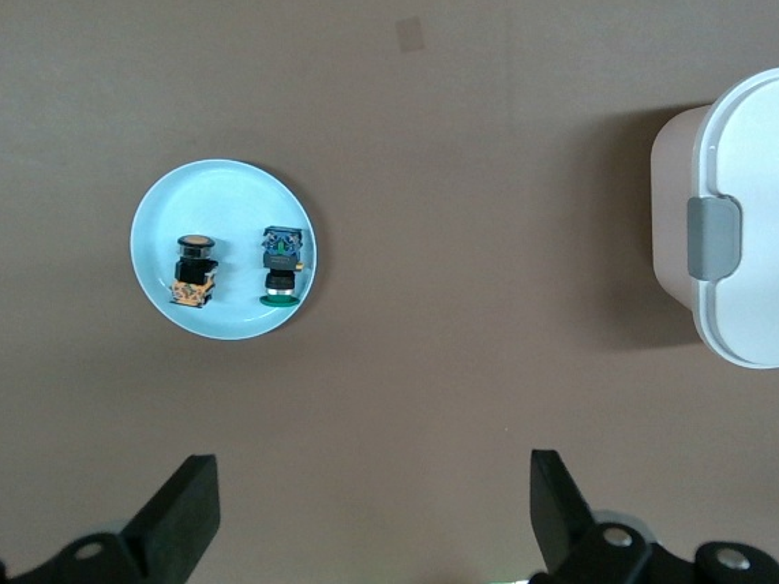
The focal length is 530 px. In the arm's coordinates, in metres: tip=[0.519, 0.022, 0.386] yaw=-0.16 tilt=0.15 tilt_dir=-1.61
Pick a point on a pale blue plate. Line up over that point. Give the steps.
Pale blue plate: at (223, 195)
Where the gripper would land: (393, 234)
Gap right in the picture ≈ -0.169 m
Gap up in the picture ≈ 0.045 m
Picture right, in the arm's axes = (cos(yaw), sin(yaw)) = (cos(-0.16), sin(-0.16)) = (0.987, -0.159)
Picture up, in the arm's axes = (-sin(yaw), cos(yaw)) = (0.159, 0.987)
Move = gap right * picture right + gap up * picture up = -0.169 * (0.987, -0.159) + 0.045 * (0.159, 0.987) = (-0.160, 0.071) m
Target = tip + move = (0.519, 0.022) + (-0.160, 0.071) = (0.359, 0.093) m
Length of the move = sqrt((-0.160)^2 + 0.071^2) = 0.175 m
Lined up before moving (within 0.02 m)? 0.175 >= 0.02, so no
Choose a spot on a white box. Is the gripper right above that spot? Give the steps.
White box: at (776, 216)
Where the gripper would land: (393, 234)
Gap right in the picture ≈ 0.292 m
Gap up in the picture ≈ 0.035 m
Picture right, in the arm's axes = (cos(yaw), sin(yaw)) = (cos(-0.16), sin(-0.16)) = (0.987, -0.159)
Picture up, in the arm's axes = (-sin(yaw), cos(yaw)) = (0.159, 0.987)
Move = gap right * picture right + gap up * picture up = 0.292 * (0.987, -0.159) + 0.035 * (0.159, 0.987) = (0.294, -0.012) m
Target = tip + move = (0.519, 0.022) + (0.294, -0.012) = (0.813, 0.010) m
Length of the move = sqrt(0.294^2 + (-0.012)^2) = 0.294 m
Lined up (within 0.02 m)? 0.294 >= 0.02, so no
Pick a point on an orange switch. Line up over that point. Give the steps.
Orange switch: at (194, 273)
Where the gripper would land: (393, 234)
Gap right in the picture ≈ -0.195 m
Gap up in the picture ≈ -0.027 m
Picture right, in the arm's axes = (cos(yaw), sin(yaw)) = (cos(-0.16), sin(-0.16)) = (0.987, -0.159)
Picture up, in the arm's axes = (-sin(yaw), cos(yaw)) = (0.159, 0.987)
Move = gap right * picture right + gap up * picture up = -0.195 * (0.987, -0.159) + (-0.027) * (0.159, 0.987) = (-0.197, 0.004) m
Target = tip + move = (0.519, 0.022) + (-0.197, 0.004) = (0.322, 0.026) m
Length of the move = sqrt((-0.197)^2 + 0.004^2) = 0.197 m
Lined up before moving (within 0.02 m)? 0.197 >= 0.02, so no
